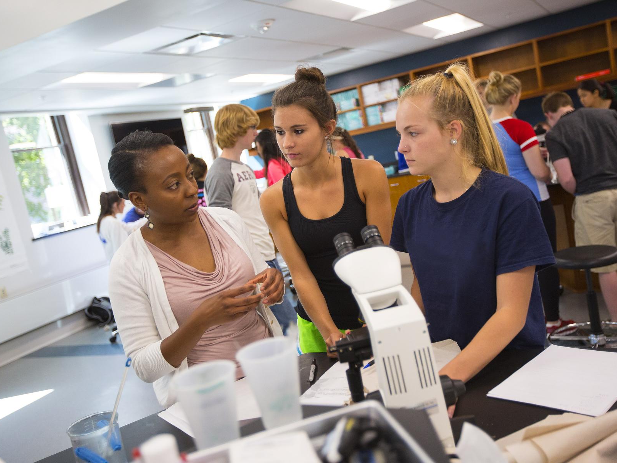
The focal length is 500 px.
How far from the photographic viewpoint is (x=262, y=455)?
0.55 m

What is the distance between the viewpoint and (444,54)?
8079mm

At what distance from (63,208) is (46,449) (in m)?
4.39

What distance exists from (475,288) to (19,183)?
637 cm

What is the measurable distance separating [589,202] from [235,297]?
8.98ft

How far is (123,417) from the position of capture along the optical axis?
10.8 feet

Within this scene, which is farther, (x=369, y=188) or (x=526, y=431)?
(x=369, y=188)

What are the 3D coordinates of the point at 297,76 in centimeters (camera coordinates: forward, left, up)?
(174, 4, 54)

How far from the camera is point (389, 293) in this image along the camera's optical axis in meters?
0.78

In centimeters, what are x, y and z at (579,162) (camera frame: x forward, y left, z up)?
(316, -171, 44)

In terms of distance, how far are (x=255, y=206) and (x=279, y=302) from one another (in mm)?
1694

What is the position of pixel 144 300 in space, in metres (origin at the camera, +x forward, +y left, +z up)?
(1.36, 0.44, -0.19)

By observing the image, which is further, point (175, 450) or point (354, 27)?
point (354, 27)

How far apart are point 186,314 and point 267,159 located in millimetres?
2785

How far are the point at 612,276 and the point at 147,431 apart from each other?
2994 millimetres

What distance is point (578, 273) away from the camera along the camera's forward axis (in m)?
3.91

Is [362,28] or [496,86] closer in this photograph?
[496,86]

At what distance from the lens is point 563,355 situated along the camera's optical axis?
1141 millimetres

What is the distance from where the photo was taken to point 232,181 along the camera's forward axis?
9.69 ft

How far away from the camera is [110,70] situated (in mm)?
5128

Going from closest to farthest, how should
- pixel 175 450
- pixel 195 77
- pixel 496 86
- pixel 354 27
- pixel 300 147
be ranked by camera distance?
pixel 175 450
pixel 300 147
pixel 496 86
pixel 354 27
pixel 195 77

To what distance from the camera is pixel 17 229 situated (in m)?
6.04

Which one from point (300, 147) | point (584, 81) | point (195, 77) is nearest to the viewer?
point (300, 147)
